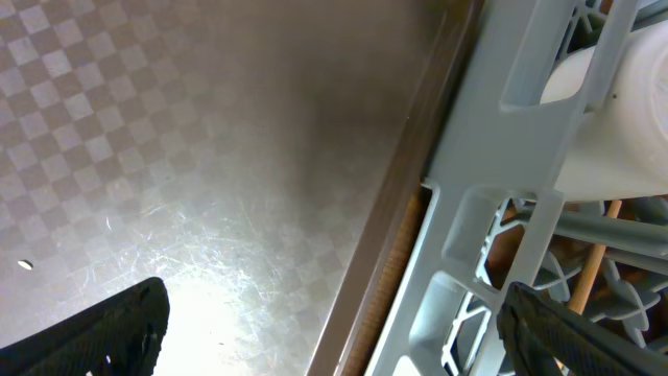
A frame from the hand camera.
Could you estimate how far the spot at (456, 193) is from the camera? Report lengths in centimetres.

15.3 cm

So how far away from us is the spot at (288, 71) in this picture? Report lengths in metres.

0.193 m

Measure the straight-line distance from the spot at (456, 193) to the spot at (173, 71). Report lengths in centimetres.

16.2 cm

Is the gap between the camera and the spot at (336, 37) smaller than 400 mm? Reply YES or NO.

YES

